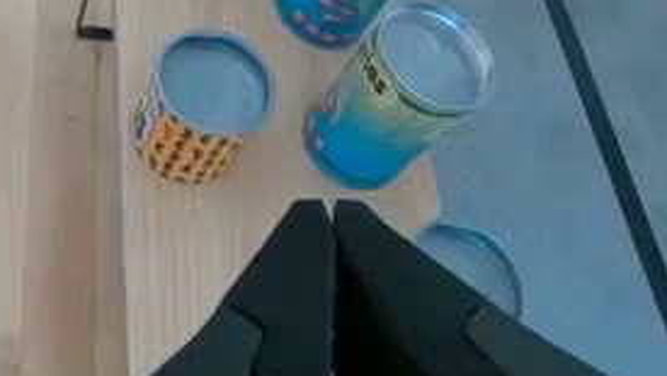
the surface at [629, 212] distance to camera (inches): 80.3
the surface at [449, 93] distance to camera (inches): 16.2
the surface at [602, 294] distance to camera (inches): 74.1
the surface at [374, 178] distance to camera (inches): 18.4
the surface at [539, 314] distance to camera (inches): 70.0
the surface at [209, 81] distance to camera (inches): 15.8
